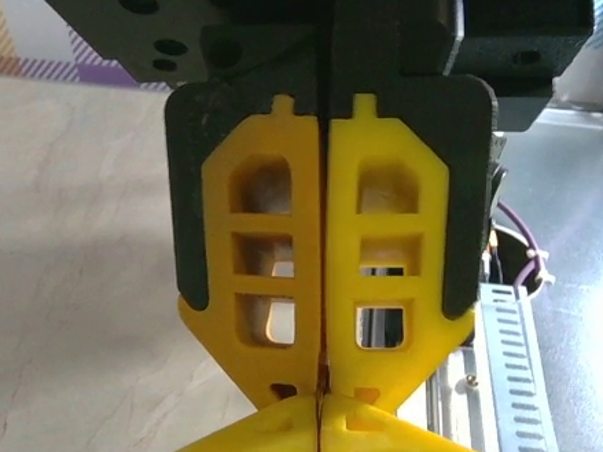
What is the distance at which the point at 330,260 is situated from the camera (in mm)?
90

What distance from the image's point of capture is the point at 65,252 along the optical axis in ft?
1.595

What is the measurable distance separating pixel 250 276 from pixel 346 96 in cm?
3.4

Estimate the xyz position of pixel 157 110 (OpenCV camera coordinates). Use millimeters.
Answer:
(-176, -141, 662)

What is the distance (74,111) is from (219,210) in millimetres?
638

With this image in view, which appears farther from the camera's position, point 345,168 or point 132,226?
point 132,226

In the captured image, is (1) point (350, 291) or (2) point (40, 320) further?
(2) point (40, 320)

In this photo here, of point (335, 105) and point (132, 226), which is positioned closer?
point (335, 105)

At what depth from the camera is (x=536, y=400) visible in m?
0.391

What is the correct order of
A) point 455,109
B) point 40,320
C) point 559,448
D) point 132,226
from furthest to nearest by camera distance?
point 132,226 > point 40,320 > point 559,448 > point 455,109

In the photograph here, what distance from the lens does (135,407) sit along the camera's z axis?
381mm

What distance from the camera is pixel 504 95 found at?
12.3cm

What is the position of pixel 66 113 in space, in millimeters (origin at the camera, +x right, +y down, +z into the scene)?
(-283, -136, 654)

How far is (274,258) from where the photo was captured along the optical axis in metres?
0.101

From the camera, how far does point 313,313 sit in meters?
0.092

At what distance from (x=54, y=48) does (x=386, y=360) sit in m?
0.817

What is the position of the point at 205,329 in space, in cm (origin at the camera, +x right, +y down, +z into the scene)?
(-1.7, 1.8, 9.5)

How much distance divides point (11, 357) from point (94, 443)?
102mm

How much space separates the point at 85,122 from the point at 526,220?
1.656 feet

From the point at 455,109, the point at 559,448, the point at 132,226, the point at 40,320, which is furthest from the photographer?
the point at 132,226

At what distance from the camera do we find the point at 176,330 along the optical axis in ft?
1.408

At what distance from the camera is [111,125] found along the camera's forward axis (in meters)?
0.636
